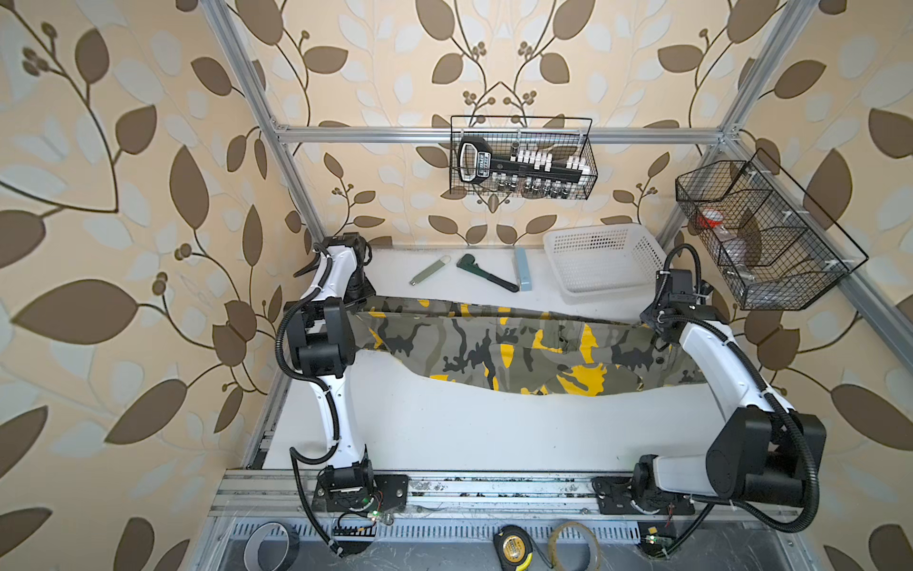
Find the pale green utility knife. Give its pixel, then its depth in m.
(429, 270), 1.164 m
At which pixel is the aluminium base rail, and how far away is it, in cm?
(234, 496), 76.5 cm
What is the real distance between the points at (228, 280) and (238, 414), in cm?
31.6
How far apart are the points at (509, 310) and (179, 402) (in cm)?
78.8
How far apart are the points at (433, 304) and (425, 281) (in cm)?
11.4
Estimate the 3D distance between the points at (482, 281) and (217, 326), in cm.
70.4
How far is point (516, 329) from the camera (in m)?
0.908
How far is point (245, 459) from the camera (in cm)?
85.4
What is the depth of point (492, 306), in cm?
107.0
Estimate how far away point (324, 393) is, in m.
0.596
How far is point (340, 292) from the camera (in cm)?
65.8
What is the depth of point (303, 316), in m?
0.603
